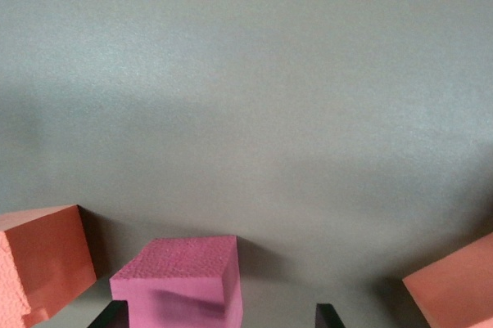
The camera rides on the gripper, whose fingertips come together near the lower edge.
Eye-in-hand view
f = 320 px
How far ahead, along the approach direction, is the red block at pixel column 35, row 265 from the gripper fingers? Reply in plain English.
16 mm in the pointing direction.
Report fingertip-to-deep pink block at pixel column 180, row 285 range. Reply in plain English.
Around 29 mm, I'd say.
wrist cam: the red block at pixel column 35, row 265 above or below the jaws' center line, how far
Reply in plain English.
Estimate: 24 mm up.
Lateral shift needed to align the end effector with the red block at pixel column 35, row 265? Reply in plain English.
Around 107 mm to the left.
